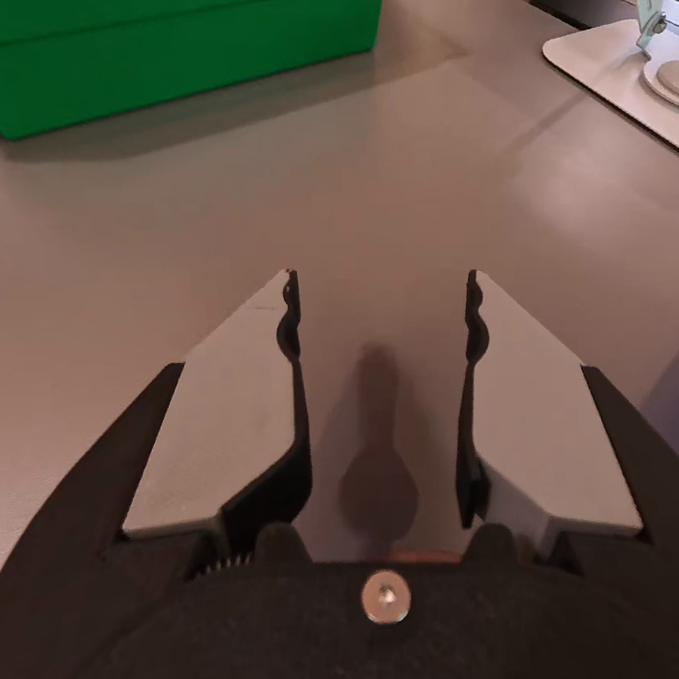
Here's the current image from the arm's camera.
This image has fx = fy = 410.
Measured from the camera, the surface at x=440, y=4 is thirty-seven centimetres away.
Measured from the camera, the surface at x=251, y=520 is seven centimetres away.
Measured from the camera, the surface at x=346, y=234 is twenty-three centimetres away.
